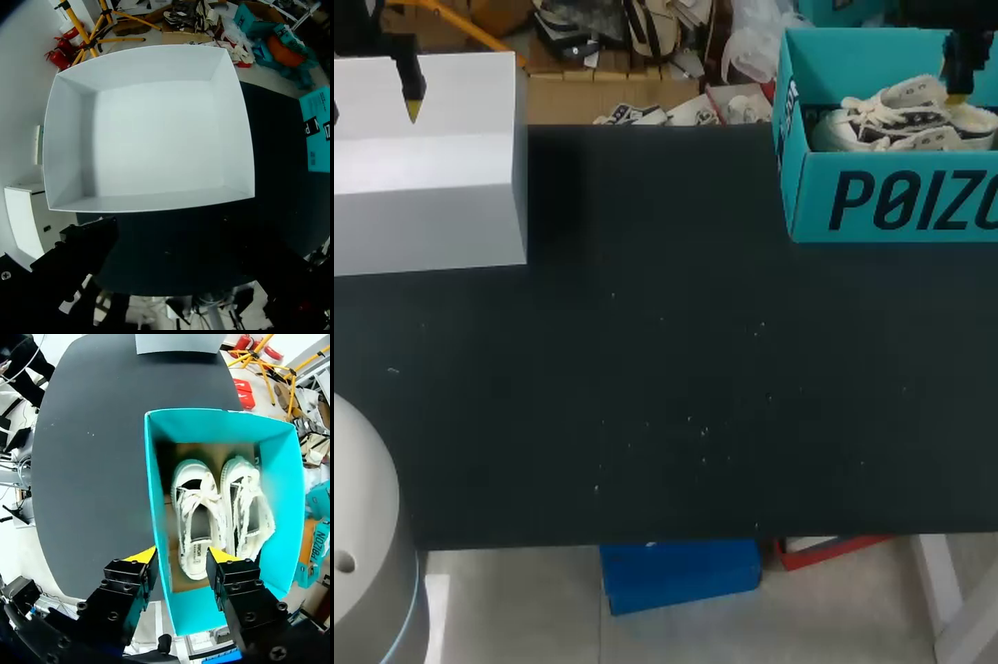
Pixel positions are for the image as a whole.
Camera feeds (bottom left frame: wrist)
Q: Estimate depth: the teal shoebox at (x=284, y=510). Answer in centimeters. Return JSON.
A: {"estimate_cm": 23.8}
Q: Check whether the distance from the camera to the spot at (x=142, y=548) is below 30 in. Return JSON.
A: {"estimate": true}
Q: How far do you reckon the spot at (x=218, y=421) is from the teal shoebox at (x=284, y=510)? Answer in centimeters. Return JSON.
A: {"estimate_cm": 23.5}
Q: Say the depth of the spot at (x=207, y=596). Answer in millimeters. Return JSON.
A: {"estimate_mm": 303}
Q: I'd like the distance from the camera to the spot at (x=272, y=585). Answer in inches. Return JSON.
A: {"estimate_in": 9.9}
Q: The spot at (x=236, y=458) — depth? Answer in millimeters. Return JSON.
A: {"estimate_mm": 290}
